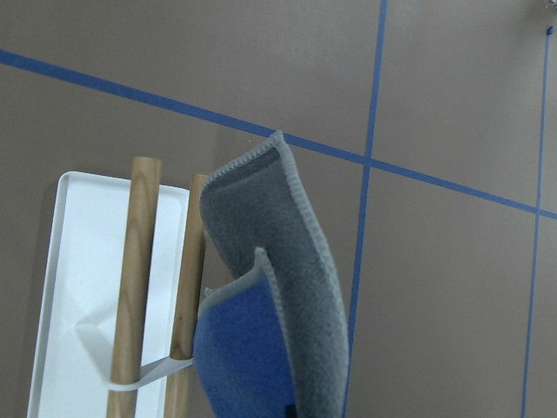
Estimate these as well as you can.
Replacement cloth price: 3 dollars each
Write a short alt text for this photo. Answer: Blue cloth and wooden rods above a blue-lined floor
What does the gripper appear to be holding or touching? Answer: No gripper fingers are clearly visible, so it's not possible to tell what it is holding.
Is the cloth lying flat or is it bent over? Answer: The cloth is bent and folded over rather than lying flat.
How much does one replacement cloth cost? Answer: 3 dollars
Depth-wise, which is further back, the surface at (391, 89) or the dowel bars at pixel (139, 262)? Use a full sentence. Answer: Of the surface at (391, 89) and the dowel bars at pixel (139, 262), the one farther from the camera is the surface at (391, 89).
